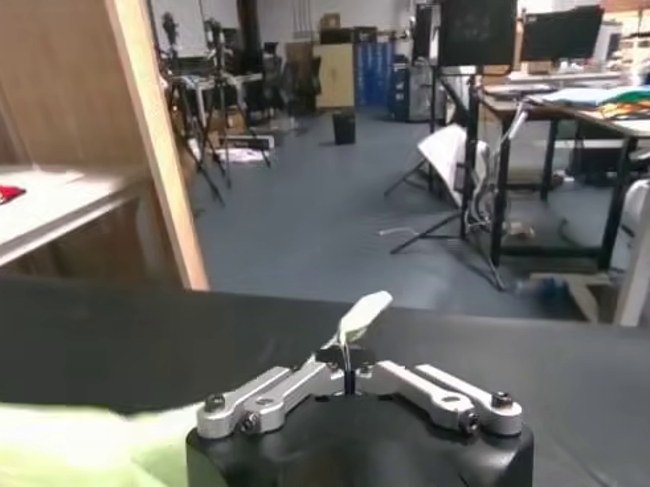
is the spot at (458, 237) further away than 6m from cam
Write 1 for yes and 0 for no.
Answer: 0
